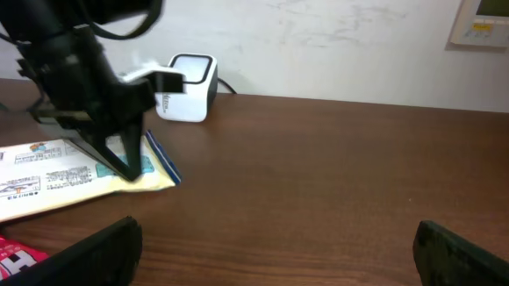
Prompt: Robot, how far up or down in your own frame do you need to shift to line up with the red packet (mm)? Roughly is fine.
Response: Down: 126 mm.

Prompt: Lateral shift needed to align the end effector with the red packet (mm)? Roughly is fine.
Response: Left: 218 mm.

Prompt: Along the gripper's axis, how far is the red packet ahead of the jaws (mm)? Roughly is fine.
Response: Approximately 98 mm.

